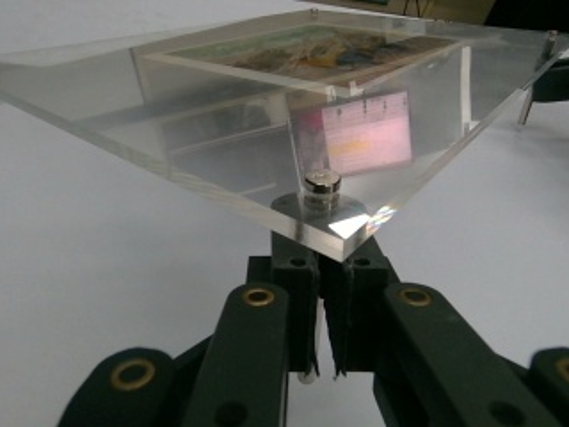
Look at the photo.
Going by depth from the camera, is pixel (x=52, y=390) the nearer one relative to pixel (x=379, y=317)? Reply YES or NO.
NO
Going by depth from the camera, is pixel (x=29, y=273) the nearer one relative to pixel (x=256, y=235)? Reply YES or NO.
YES
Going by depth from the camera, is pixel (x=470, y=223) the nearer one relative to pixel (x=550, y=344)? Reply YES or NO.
NO
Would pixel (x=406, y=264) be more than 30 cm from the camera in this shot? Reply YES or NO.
NO
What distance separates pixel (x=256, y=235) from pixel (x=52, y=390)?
9.9 cm
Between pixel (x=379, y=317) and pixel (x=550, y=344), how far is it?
14.5 cm
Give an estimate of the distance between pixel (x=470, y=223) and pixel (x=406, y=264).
6.2 cm
